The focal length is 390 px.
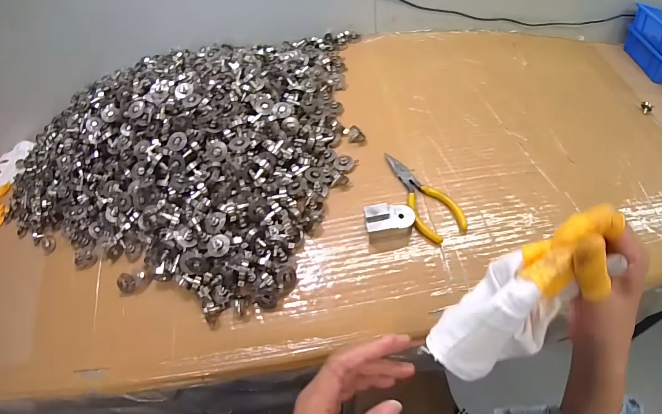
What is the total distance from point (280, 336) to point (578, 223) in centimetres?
26.0

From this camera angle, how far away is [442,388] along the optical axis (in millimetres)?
490

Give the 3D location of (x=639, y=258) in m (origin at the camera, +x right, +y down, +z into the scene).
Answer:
(0.199, 0.024, 0.192)

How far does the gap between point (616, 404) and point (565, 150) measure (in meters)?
0.32

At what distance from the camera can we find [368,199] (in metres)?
0.41

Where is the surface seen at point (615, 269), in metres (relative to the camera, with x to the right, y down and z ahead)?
(0.177, 0.032, 0.194)

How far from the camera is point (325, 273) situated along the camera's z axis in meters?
0.36

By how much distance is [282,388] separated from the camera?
336mm

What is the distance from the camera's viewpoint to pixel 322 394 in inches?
9.72

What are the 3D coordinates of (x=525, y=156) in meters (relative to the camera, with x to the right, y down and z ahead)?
(0.228, -0.068, 0.421)

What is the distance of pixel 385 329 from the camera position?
33.0 cm

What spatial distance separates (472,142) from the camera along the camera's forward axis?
44.1cm

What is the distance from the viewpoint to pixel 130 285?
1.208 ft

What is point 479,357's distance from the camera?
242 mm
